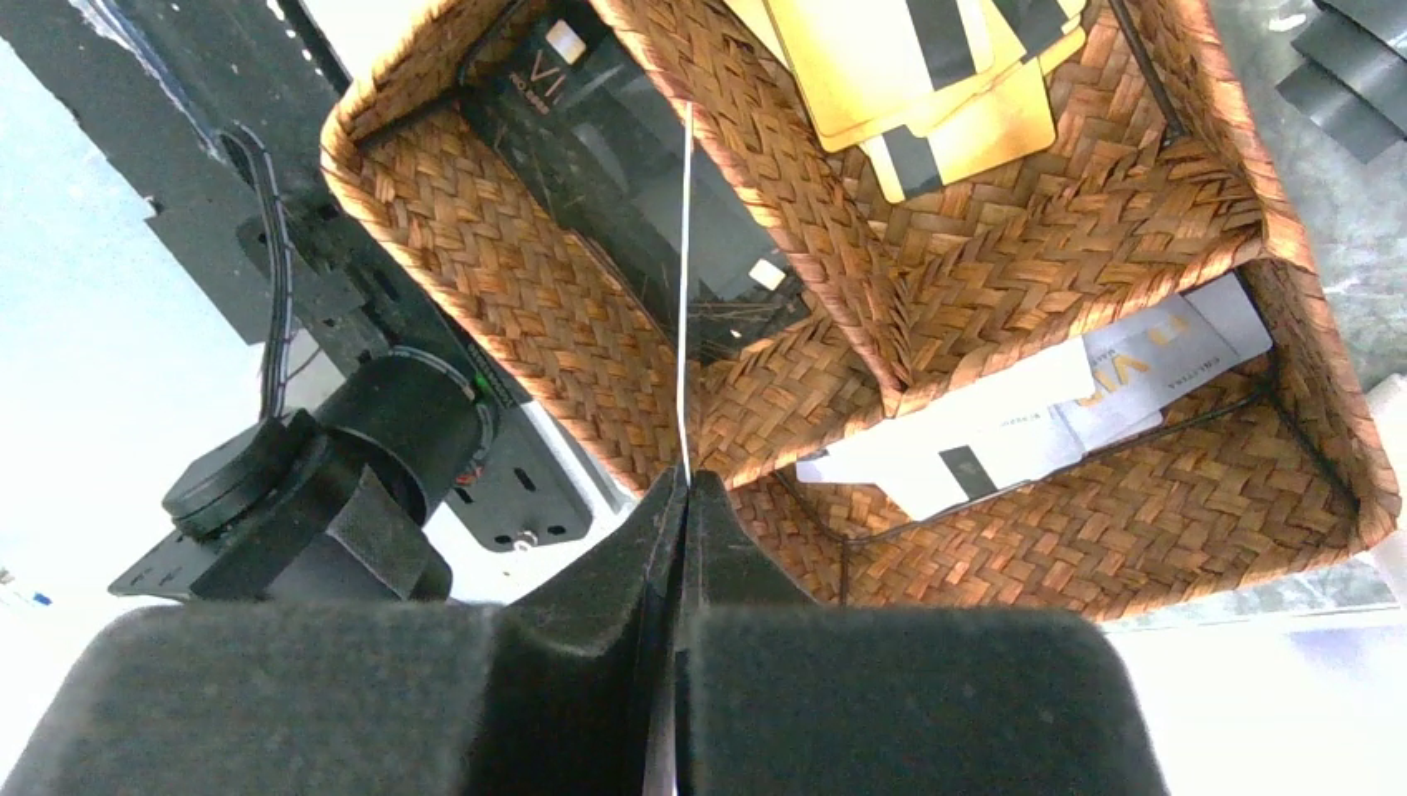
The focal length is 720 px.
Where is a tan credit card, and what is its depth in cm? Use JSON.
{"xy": [999, 128], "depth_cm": 22.1}
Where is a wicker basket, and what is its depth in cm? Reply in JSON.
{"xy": [959, 277], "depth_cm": 23.5}
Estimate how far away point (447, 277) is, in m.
0.212
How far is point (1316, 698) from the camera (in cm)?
34.7
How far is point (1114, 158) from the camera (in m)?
0.223
